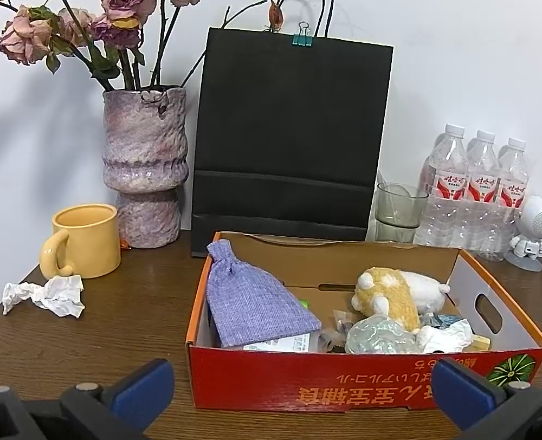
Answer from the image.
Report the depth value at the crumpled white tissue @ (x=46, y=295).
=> The crumpled white tissue @ (x=46, y=295) sits about 17.2 inches away.
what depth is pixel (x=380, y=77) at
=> That's 20.0 inches.
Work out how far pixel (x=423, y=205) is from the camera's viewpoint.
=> Roughly 24.7 inches.
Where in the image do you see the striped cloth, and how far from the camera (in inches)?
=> I don't see a striped cloth.
